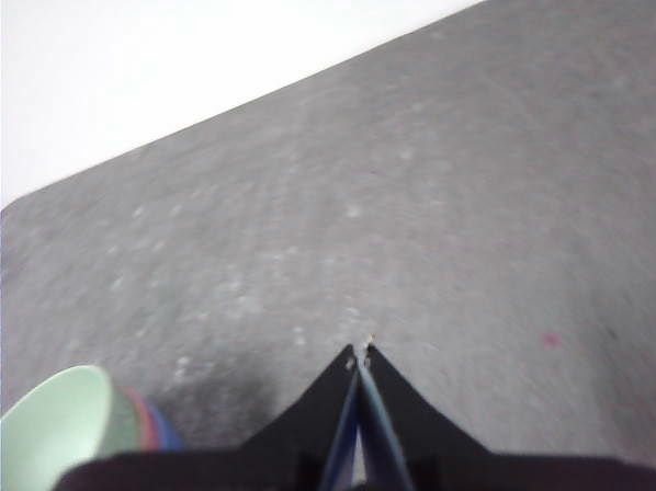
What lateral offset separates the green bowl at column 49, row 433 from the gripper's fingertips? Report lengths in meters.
0.219 meters left

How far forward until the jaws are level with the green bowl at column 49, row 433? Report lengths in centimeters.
16.8 centimeters

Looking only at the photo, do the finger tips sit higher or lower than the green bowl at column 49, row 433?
higher

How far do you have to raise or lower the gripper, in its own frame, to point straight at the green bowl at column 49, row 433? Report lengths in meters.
0.168 meters down

